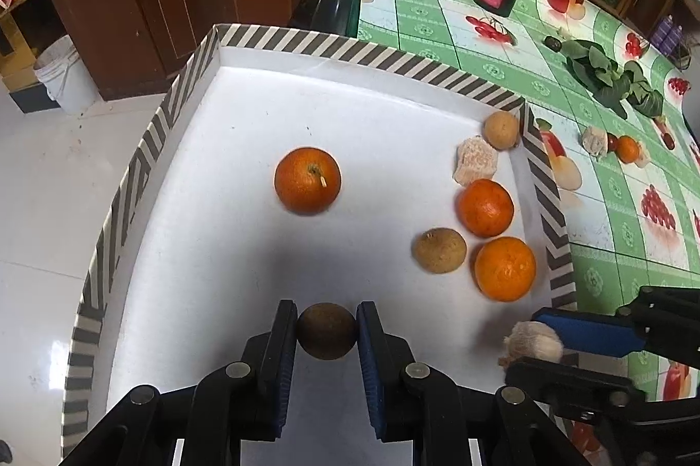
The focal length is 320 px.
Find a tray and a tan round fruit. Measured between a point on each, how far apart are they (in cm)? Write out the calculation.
Tray: pixel (198, 254), depth ≈ 14.4 cm
Tan round fruit: pixel (438, 249), depth ≈ 14.4 cm
Difference across the image ≈ 11.5 cm
Depth difference = 14.4 - 14.4 = 0.0 cm
Distance = sqrt(difference across the image^2 + depth difference^2) = sqrt(11.5^2 + 0.0^2) = 11.5 cm
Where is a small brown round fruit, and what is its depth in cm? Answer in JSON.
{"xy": [327, 328], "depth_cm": 11.0}
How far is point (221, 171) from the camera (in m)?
0.16
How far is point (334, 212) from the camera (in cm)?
16.3
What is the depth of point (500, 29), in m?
0.29
